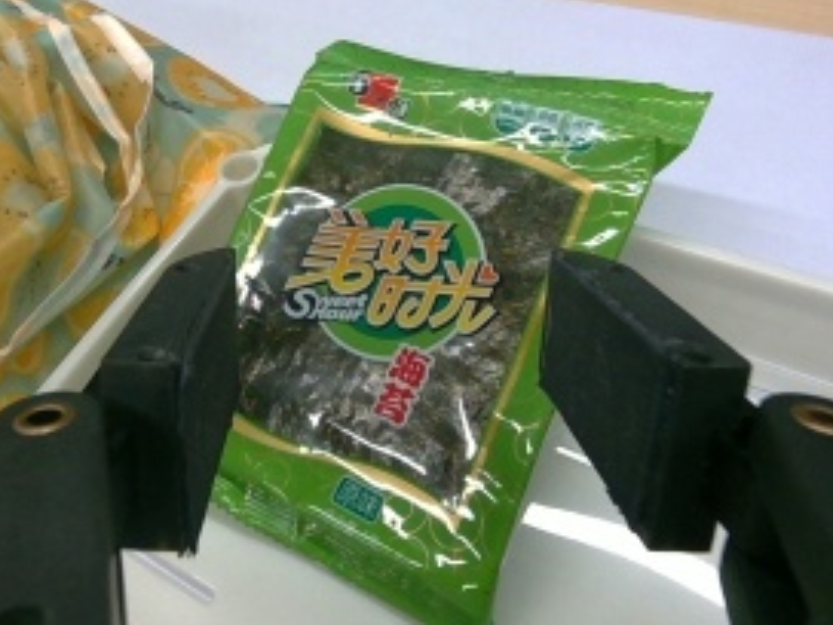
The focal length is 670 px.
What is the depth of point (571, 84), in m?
0.19
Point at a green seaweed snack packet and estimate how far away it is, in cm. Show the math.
Position in the image: (448, 170)
Endpoints: (306, 554), (510, 75)
Span in pixels = √((510 - 306)² + (554 - 75)²) = 521 px
Actual span ≈ 14.4 cm
Distance = focal length × actual span / span in pixels = 670 × 14.4 / 521 = 18.5 cm
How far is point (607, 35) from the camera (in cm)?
30.6
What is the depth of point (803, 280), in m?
0.17
